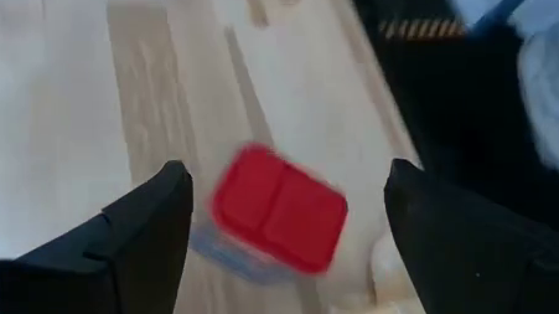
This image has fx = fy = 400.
Is the red tin @ (277, 210) less than 5.8 inches from the gripper's fingertips? Yes or no?
Answer:
Yes
